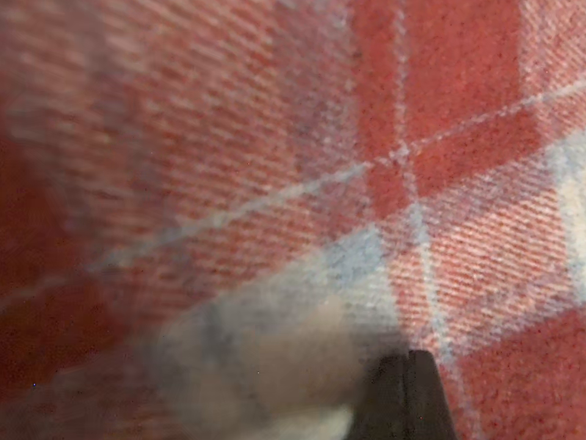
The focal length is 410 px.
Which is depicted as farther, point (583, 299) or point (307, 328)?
point (583, 299)

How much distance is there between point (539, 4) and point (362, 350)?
77mm

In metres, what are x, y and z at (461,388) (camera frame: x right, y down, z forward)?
(0.042, 0.039, 0.101)

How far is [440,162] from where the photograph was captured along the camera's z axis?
8.1 centimetres

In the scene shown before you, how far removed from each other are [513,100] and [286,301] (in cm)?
6.2

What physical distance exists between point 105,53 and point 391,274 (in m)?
0.061

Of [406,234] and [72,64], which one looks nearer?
[72,64]

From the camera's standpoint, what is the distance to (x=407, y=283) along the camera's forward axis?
0.088 meters

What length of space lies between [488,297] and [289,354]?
5.0 centimetres

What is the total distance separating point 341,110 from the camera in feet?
0.226

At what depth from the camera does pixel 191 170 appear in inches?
2.61

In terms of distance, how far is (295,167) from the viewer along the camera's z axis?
72 millimetres

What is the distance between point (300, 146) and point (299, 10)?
2.1 cm

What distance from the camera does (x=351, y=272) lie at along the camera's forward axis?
82 millimetres

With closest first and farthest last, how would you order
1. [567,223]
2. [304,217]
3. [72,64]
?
1. [72,64]
2. [304,217]
3. [567,223]

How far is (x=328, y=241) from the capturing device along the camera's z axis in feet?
0.259

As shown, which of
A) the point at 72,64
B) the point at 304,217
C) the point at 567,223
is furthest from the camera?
the point at 567,223

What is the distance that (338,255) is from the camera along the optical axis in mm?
80

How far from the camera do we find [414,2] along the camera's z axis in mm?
63

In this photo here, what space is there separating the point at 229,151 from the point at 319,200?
0.71 inches

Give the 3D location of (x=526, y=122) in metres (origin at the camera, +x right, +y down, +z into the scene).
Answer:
(0.054, -0.021, 0.084)

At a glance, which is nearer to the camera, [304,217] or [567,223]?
[304,217]

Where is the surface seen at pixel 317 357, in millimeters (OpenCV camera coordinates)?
(6, 24, 83)
